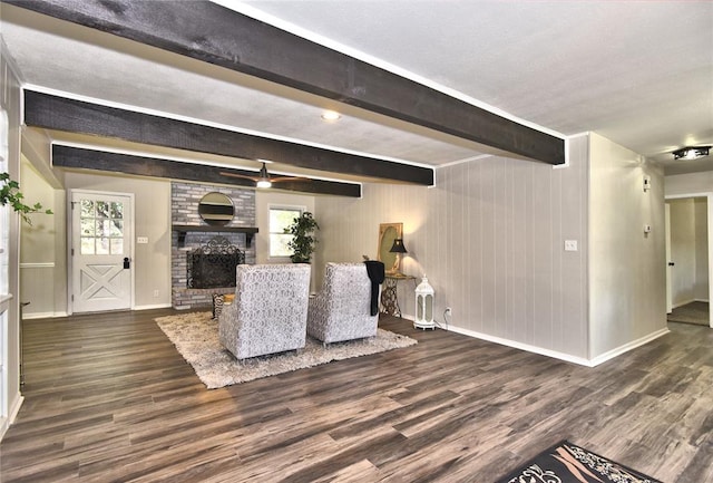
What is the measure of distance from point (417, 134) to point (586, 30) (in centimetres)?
207

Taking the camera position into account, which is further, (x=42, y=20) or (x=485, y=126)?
(x=485, y=126)

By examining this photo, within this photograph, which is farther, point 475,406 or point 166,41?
point 475,406

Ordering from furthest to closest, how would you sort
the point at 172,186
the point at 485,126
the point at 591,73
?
the point at 172,186
the point at 485,126
the point at 591,73

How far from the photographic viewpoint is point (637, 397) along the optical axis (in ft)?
10.1

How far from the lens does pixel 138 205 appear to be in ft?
22.2

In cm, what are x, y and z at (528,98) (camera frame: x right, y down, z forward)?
(140, -116, 291)

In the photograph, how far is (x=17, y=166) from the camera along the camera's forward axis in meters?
2.60

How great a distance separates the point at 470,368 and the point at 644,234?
10.6 ft

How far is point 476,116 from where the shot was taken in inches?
118

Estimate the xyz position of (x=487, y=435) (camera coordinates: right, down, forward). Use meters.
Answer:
(0.89, 1.32, 2.45)

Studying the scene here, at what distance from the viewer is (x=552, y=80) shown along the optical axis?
8.49ft

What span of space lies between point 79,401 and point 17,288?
40.3 inches

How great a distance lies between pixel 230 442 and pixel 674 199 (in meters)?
7.42

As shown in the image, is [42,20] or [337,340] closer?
[42,20]

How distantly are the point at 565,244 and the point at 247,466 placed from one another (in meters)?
3.79

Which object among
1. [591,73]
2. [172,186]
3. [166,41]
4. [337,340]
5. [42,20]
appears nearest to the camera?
[166,41]

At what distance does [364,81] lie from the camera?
88.9 inches

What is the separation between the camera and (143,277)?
269 inches

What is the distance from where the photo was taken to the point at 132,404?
2877 mm

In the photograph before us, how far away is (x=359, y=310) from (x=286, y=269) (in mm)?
1176

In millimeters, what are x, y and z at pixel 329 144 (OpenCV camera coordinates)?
(-336, -1192, 4406)

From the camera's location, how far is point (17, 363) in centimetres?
277
